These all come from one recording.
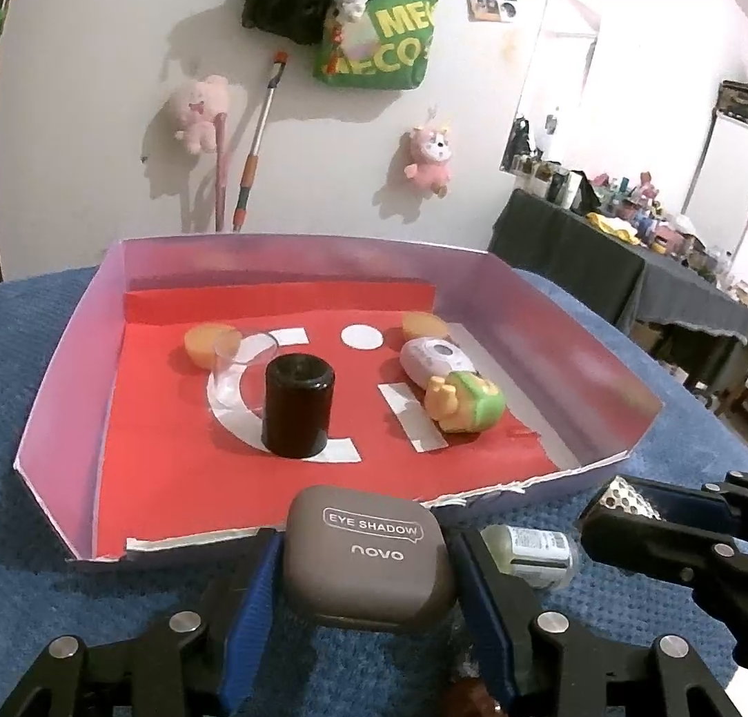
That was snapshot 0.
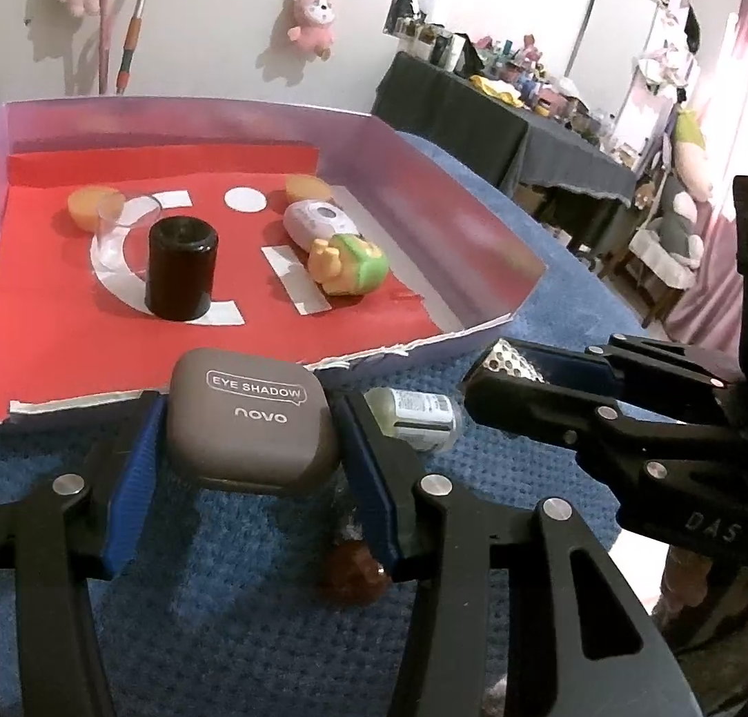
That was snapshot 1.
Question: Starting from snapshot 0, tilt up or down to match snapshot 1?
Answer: down

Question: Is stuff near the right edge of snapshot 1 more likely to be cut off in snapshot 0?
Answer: yes

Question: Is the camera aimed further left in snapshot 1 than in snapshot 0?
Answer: no

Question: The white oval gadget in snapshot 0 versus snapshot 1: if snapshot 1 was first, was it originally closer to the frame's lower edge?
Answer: no

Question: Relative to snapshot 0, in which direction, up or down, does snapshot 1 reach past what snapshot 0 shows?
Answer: down

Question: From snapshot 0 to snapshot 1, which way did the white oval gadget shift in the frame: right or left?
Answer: left

